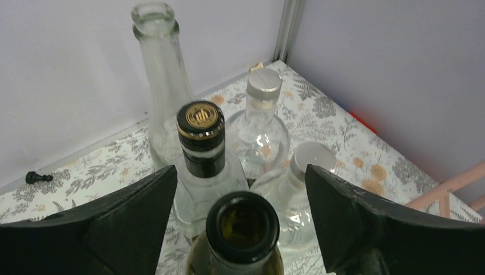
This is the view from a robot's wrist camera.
In cm, how far is the dark bottle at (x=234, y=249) from the fingertips along x, y and z, given camera axes x right, y down, z forward? Positive values mean it lies in that axis's positive direction from the fingertips.
[-0.1, 2.3, -5.7]

